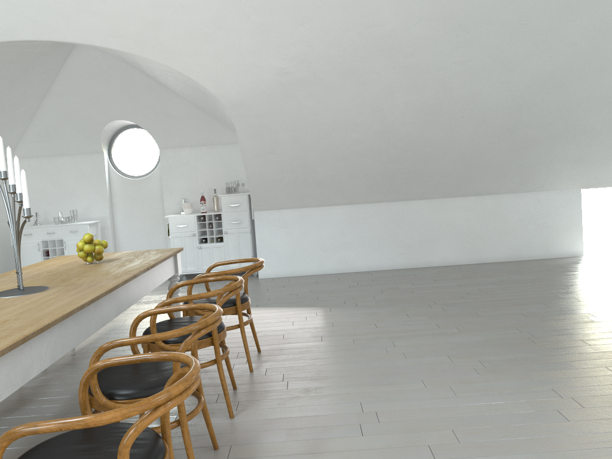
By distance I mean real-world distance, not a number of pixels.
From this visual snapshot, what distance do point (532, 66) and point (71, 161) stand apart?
6213 millimetres

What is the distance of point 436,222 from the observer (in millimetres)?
7088

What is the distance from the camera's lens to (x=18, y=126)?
7.07 metres

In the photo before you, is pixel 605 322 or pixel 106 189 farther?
pixel 106 189

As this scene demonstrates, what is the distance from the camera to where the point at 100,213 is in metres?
7.76

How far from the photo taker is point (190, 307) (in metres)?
2.55

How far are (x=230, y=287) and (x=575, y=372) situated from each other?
2.14 meters

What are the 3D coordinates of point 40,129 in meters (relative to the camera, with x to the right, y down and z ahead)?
(-3.65, -1.16, 7.30)

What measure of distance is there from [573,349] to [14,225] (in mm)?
3532

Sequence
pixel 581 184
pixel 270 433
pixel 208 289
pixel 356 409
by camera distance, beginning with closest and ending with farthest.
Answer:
pixel 270 433 < pixel 356 409 < pixel 208 289 < pixel 581 184

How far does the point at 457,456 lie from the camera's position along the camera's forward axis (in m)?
2.36

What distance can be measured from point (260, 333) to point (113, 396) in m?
2.44

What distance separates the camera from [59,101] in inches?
274

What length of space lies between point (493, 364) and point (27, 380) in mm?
2719

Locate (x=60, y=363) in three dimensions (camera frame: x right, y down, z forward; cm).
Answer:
(-190, 115, 408)

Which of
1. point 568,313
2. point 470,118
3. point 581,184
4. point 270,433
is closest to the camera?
point 270,433

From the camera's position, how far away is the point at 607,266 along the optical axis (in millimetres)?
6342

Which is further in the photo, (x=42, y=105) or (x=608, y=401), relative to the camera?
(x=42, y=105)

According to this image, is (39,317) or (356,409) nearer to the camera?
(39,317)

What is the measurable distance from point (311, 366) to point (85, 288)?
162 cm

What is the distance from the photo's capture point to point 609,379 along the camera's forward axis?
3077 mm

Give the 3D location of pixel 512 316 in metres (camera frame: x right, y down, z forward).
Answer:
(1.75, 0.87, 4.50)

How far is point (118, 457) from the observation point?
141 cm
